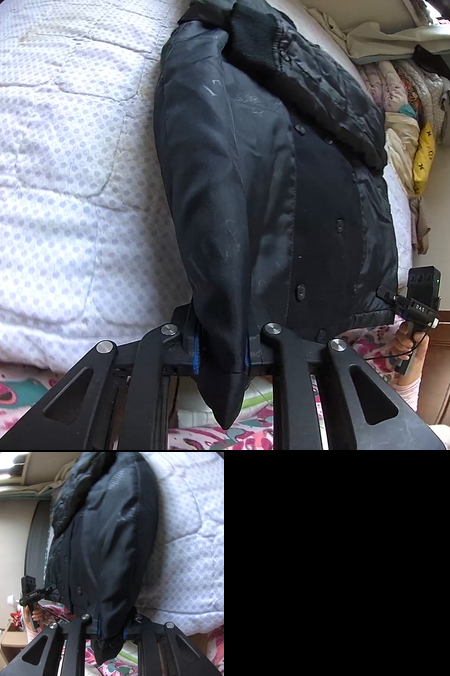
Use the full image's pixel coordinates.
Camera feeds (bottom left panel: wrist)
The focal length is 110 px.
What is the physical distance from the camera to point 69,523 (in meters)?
0.271

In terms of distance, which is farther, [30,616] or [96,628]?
[30,616]

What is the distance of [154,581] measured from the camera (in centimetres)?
10.7

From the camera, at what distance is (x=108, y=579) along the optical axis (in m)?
0.081

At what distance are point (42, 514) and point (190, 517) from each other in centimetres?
139.6

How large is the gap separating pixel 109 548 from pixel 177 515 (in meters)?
0.077

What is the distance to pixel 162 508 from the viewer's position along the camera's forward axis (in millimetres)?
97

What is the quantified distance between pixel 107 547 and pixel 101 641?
0.080 metres

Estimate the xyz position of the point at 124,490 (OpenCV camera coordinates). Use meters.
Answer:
(0.012, -0.070, 0.082)

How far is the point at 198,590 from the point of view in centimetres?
6.6

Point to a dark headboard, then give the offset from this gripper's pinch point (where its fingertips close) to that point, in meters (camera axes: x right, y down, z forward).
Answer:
(37, 541), offset (-0.792, -0.293, 0.791)

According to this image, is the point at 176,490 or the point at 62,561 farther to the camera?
the point at 62,561

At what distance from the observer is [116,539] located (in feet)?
0.265

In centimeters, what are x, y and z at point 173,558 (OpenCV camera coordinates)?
(5.8, -0.6, 8.9)

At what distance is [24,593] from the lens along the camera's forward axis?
11.43 inches

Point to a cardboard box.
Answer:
[13,638]

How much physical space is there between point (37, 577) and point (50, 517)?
688mm

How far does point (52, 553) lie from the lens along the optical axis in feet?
1.248

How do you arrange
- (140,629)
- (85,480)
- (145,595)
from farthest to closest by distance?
(85,480) → (145,595) → (140,629)
